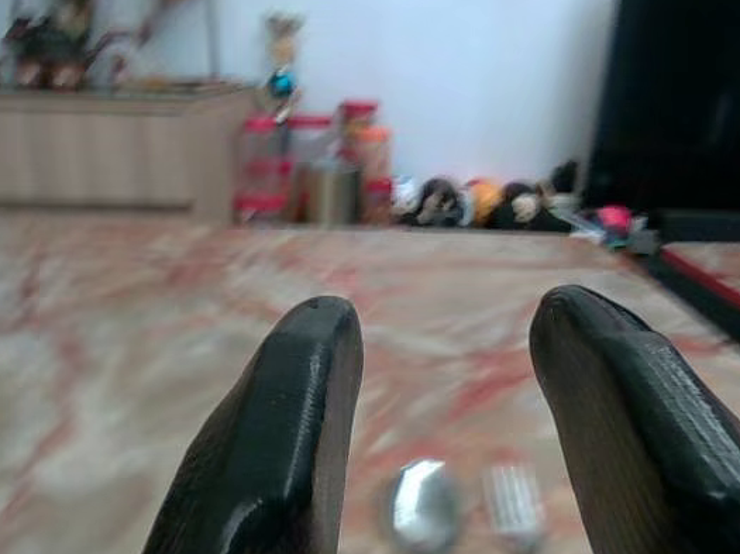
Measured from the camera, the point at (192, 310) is 0.590 m away.
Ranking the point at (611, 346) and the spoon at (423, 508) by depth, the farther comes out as the spoon at (423, 508).
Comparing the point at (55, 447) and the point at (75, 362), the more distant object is the point at (75, 362).
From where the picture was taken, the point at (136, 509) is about 0.335 m away.
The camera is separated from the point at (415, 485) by 0.336 m.
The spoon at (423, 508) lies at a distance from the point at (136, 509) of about 0.164 m.
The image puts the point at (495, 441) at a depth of 0.387 m.
